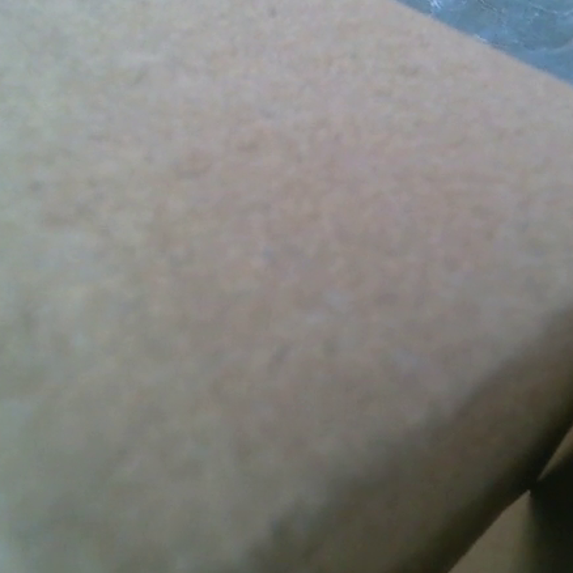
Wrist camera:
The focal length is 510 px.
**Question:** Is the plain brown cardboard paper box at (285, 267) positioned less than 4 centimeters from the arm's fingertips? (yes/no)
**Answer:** no

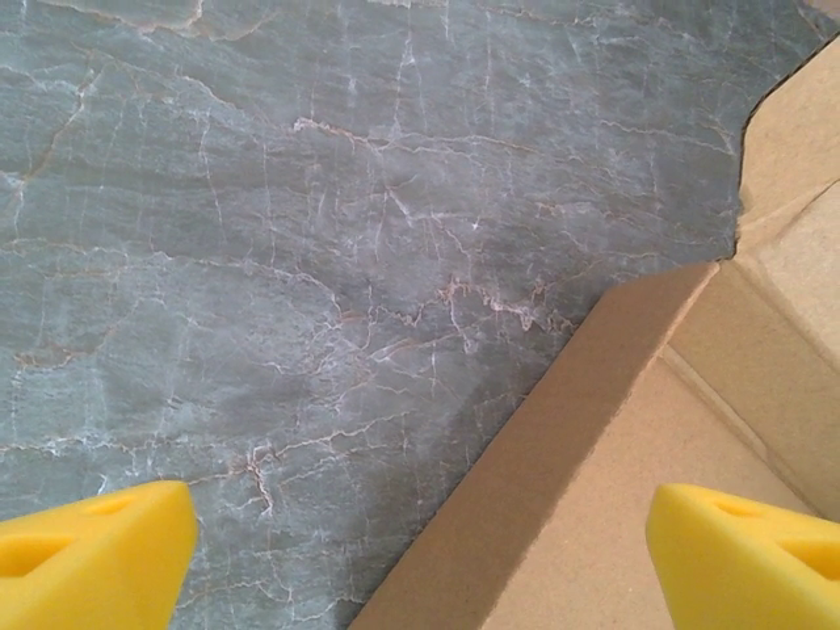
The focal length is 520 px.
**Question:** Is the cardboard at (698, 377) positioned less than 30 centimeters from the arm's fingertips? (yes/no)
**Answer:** yes

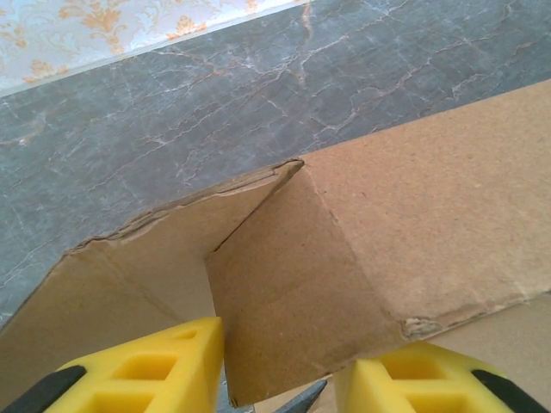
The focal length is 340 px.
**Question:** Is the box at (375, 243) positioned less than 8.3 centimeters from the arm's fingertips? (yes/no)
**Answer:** yes

